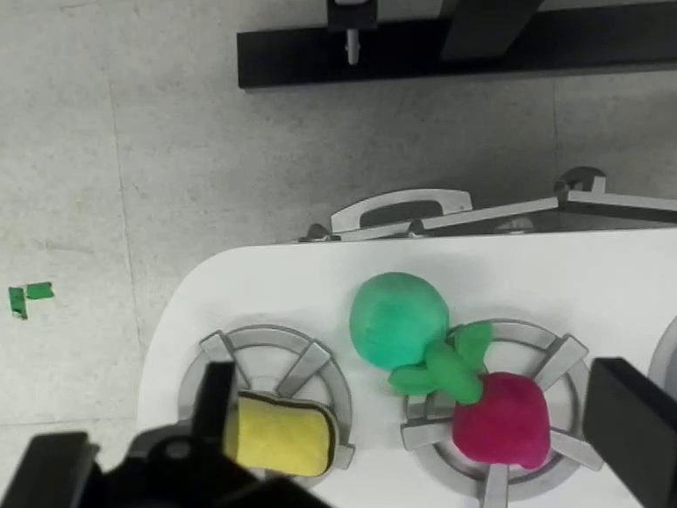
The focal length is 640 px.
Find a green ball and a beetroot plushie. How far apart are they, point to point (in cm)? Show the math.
Green ball: at (399, 310), depth ≈ 43.5 cm
Beetroot plushie: at (500, 426), depth ≈ 42.7 cm
Gap in the image plane ≈ 10.2 cm
Depth gap = 43.5 − 42.7 = 0.8 cm
Straight-line distance = √(gap in the image plane² + depth gap²) = √(10.2² + 0.8²) = 10.2 cm
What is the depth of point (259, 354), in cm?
49.5
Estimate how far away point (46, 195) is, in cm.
101.1
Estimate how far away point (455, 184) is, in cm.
93.6
